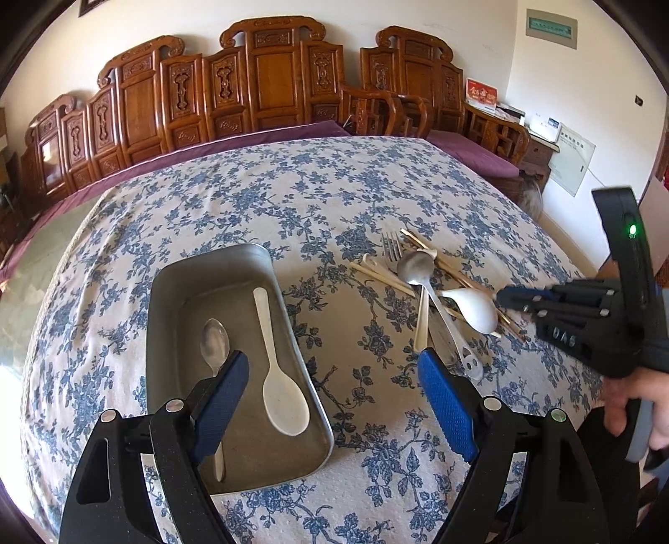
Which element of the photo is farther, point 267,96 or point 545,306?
point 267,96

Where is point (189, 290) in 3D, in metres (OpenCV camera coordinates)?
(-0.156, 0.006, 0.245)

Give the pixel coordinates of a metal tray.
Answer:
(289, 337)

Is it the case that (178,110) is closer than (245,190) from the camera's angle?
No

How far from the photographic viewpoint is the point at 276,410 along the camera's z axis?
6.96 inches

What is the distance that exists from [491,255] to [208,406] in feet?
1.273

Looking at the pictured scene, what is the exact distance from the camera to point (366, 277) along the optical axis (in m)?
0.291

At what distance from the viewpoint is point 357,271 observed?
29.7cm

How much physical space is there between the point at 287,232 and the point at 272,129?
104.0 centimetres

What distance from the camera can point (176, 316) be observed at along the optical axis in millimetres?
234

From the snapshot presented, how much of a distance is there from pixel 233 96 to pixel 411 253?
121.1 centimetres

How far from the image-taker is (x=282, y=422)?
0.559 feet

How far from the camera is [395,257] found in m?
0.313

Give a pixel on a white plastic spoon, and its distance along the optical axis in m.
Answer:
(284, 402), 0.182 m

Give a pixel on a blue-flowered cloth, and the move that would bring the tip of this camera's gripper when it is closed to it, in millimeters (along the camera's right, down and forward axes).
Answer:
(293, 188), offset (-71, -201, 291)

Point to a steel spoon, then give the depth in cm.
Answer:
[214,341], 21.4 cm

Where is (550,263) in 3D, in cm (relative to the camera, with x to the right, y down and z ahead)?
(38.0, -3.7, 33.4)

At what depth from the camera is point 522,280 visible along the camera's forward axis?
0.988ft

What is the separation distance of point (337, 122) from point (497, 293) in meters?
1.274

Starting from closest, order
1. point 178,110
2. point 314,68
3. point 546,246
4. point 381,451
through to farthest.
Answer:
1. point 381,451
2. point 546,246
3. point 178,110
4. point 314,68

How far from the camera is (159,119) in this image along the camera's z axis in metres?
0.841
